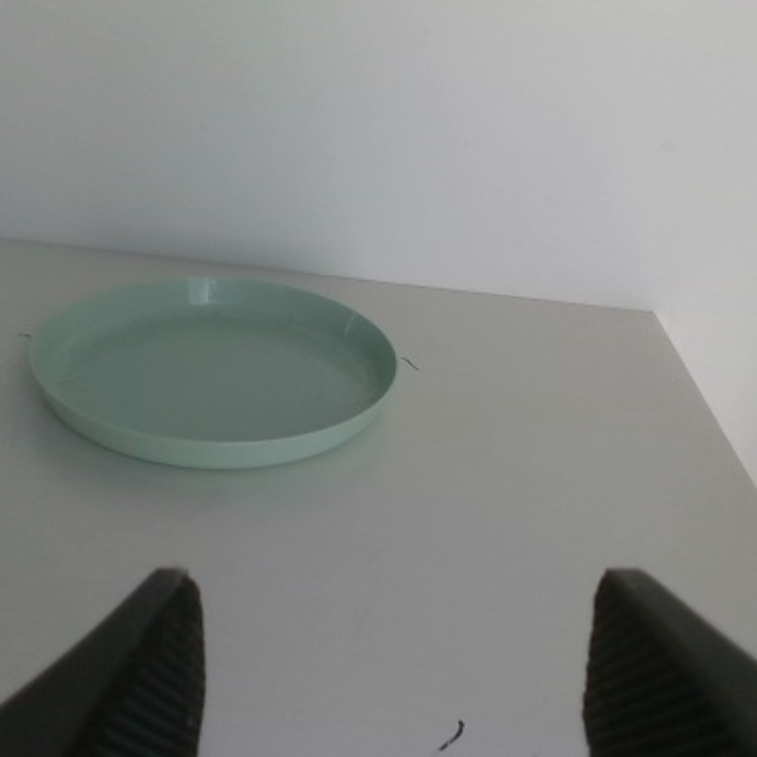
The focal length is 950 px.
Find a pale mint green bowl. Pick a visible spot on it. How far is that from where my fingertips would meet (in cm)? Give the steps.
Where the fingertips would meet: at (406, 629), depth: about 11.9 cm
Pale mint green bowl: at (207, 371), depth: about 49.9 cm
Ahead = object depth - fingertip depth = 49.9 - 11.9 = 38.0 cm
Right of the fingertips: about -8.4 cm
Down from the fingertips: about -3.4 cm
Distance = sqrt(ahead^2 + right^2 + down^2) = sqrt(38.0^2 + (-8.4)^2 + (-3.4)^2) = 39.1 cm
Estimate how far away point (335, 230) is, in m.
0.633
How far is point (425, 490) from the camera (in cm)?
42.7
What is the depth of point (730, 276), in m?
0.637
